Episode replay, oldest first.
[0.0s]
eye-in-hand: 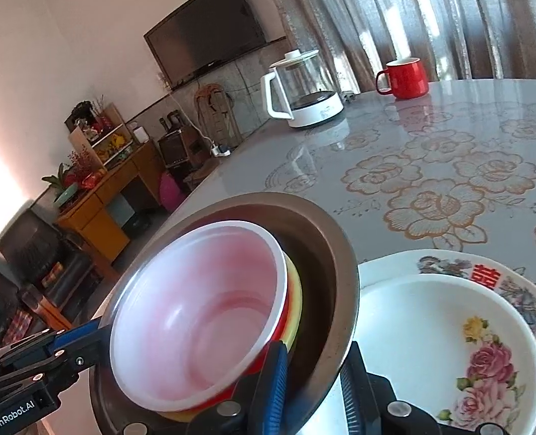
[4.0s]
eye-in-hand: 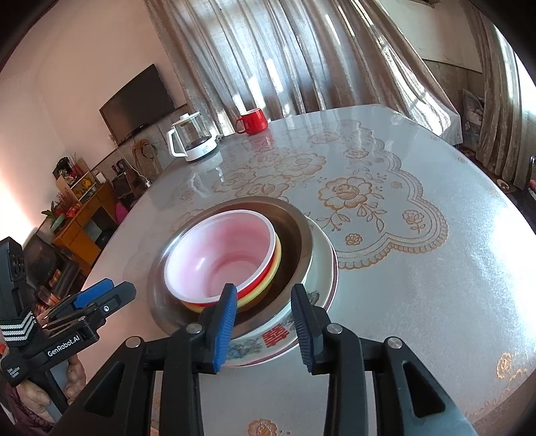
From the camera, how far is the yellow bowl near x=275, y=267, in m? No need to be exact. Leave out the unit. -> 0.17
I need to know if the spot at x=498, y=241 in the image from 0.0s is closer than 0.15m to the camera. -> No.
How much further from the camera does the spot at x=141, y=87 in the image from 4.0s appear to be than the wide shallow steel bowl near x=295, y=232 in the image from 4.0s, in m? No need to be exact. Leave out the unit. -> 1.27
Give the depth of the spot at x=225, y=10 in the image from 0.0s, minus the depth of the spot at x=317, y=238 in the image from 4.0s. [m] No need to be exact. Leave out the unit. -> 1.58
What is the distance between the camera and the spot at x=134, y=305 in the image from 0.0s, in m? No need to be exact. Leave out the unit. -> 0.18
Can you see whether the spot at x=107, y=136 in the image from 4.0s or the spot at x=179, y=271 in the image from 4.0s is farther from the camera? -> spot at x=107, y=136 in the image from 4.0s
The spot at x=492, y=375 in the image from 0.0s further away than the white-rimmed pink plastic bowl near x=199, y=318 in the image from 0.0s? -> No.
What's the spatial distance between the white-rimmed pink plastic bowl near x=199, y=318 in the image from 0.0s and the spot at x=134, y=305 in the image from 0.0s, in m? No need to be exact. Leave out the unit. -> 0.05
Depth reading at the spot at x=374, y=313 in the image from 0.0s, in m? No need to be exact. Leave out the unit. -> 0.19
